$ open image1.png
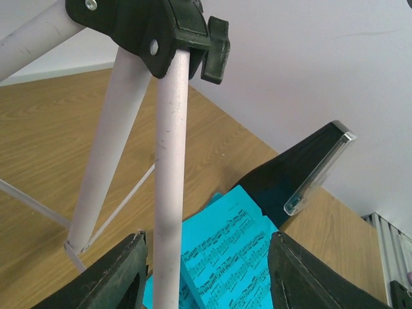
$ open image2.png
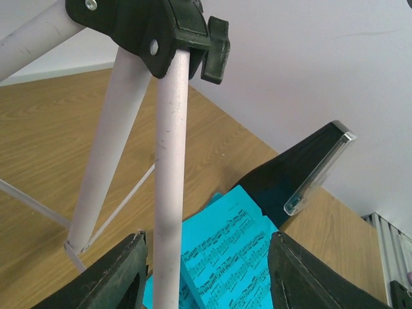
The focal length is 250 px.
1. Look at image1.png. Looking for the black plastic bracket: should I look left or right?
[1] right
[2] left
[2] left
